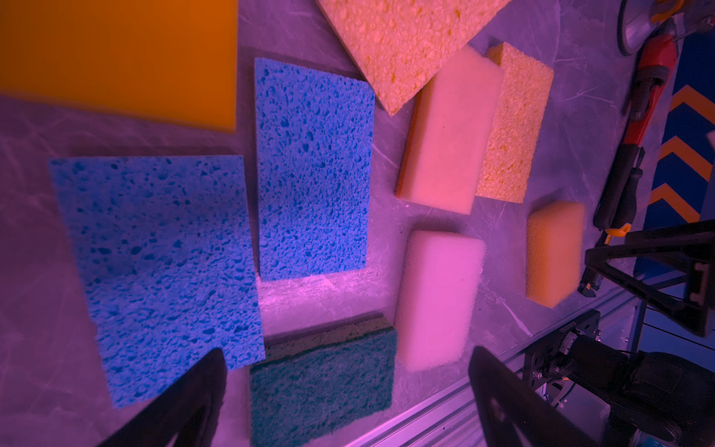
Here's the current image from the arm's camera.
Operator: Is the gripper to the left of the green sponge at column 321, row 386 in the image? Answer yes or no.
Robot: no
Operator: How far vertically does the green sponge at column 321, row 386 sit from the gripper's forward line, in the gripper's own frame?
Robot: down: 0.10 metres
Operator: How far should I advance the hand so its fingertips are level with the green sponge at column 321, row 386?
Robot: 0.05 metres
